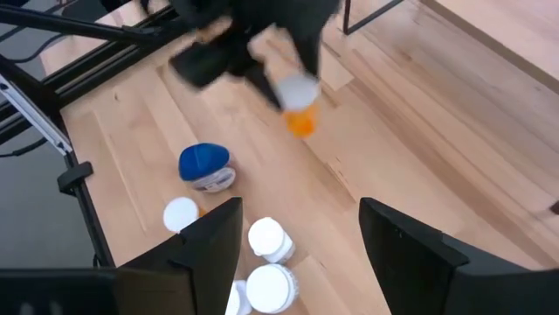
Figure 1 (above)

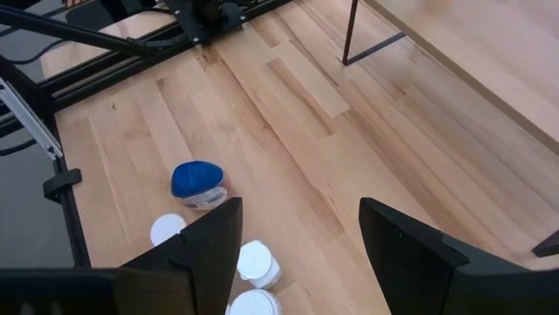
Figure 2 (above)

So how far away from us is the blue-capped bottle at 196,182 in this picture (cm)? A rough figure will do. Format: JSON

{"result_cm": 35}

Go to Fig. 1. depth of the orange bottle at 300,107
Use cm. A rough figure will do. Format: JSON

{"result_cm": 29}

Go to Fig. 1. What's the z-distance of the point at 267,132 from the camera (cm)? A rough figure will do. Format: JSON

{"result_cm": 46}

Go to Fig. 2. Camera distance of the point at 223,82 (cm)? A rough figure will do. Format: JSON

{"result_cm": 54}

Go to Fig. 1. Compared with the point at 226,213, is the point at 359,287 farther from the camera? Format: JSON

{"result": true}

